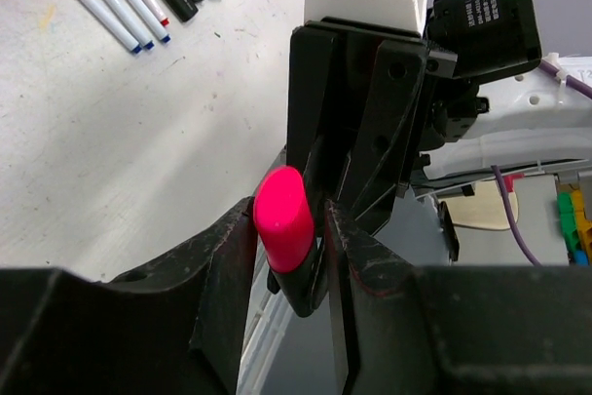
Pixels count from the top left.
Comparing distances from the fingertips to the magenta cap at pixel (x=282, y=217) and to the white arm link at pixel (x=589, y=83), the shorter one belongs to the magenta cap.
